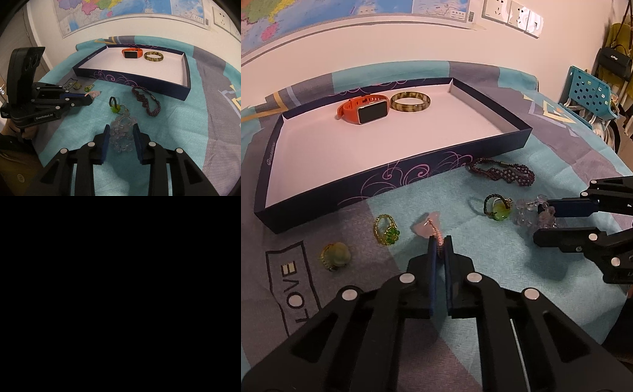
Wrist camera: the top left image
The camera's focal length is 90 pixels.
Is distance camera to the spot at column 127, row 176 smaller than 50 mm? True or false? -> False.
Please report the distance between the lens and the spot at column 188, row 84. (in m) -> About 0.127 m from the camera.
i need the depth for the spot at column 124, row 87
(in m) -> I'd say 0.185 m.
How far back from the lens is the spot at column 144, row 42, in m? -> Around 0.317 m.
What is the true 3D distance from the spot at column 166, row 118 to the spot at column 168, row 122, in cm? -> 0.8 cm
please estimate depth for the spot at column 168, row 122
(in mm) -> I'd estimate 122 mm.
